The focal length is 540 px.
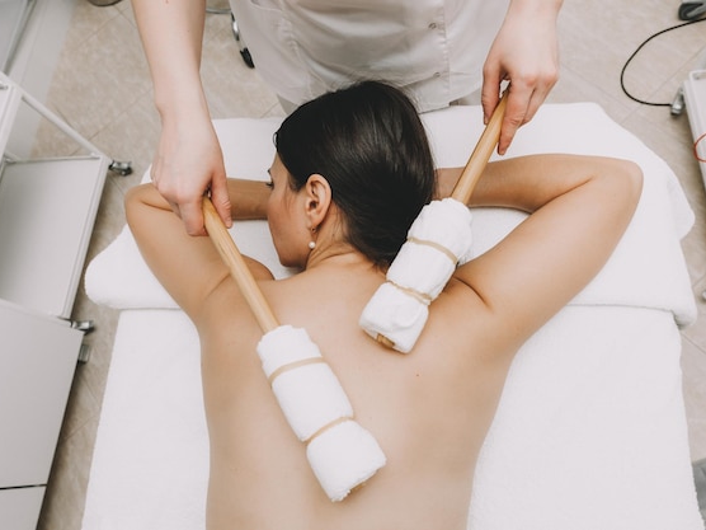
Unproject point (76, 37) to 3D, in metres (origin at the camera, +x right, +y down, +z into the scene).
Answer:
(-1.09, -0.90, 2.11)

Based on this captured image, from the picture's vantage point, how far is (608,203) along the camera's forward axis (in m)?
0.86

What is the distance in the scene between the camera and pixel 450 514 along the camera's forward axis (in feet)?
2.38

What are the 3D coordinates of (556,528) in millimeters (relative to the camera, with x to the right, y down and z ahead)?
(312, 403, 820)

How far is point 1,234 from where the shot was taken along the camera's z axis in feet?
5.40

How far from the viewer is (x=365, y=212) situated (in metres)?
0.79

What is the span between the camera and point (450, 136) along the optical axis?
1.10 metres

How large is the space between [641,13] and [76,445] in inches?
87.6

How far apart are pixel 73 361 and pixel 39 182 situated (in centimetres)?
62

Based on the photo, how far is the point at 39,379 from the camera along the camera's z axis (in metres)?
1.40

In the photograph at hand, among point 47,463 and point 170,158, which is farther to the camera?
point 47,463

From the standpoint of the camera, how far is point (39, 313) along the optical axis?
1433 millimetres

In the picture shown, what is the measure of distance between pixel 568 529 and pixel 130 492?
721mm

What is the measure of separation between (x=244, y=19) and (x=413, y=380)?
695 millimetres

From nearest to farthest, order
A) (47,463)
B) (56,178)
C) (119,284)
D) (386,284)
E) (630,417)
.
(386,284), (630,417), (119,284), (47,463), (56,178)

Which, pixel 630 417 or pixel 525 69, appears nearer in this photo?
pixel 525 69

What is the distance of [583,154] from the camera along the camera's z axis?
3.41ft

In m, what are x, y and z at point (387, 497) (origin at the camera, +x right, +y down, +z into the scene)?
(0.04, 0.29, 0.67)

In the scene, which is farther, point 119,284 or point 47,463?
point 47,463

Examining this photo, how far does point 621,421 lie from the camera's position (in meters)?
0.86

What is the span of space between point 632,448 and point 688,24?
154 cm

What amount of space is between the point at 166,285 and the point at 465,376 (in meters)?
0.55

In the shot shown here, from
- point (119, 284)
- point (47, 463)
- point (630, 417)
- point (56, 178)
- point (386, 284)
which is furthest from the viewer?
point (56, 178)
